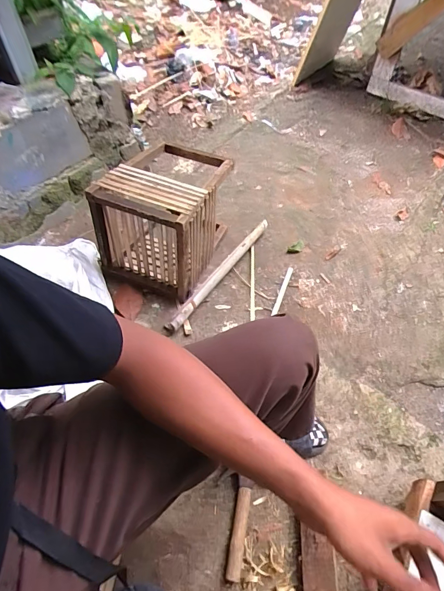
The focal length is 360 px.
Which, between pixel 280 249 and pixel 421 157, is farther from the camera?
pixel 421 157

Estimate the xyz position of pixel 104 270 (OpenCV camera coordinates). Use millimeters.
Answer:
(-363, -78, 1112)

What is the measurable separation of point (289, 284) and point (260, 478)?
0.86 m

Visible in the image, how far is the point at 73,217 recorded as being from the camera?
126.7cm

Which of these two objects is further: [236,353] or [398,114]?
[398,114]

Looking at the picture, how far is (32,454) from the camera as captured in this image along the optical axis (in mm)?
426

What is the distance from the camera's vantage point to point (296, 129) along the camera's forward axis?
66.55 inches

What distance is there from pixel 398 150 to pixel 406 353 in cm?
110.3

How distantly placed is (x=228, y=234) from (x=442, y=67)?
6.493 ft

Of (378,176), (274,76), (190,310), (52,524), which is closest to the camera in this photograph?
(52,524)

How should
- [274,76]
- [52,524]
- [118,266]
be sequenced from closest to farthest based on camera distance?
1. [52,524]
2. [118,266]
3. [274,76]

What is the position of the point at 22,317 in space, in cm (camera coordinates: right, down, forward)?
(-15.3, 1.7, 27.5)

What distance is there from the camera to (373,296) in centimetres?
115.2

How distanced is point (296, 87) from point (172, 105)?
0.76 m

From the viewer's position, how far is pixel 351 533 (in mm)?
320

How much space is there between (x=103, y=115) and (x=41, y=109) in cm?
19.9

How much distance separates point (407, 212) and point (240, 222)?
0.67 meters

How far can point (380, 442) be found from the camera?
89.0 cm

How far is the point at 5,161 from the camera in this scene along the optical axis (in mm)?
1030

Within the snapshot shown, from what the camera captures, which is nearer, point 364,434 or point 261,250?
point 364,434

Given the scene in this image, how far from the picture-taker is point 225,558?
746mm

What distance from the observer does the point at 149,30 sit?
1.79 meters

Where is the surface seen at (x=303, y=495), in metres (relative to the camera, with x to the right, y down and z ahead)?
(0.078, 0.190, 0.340)
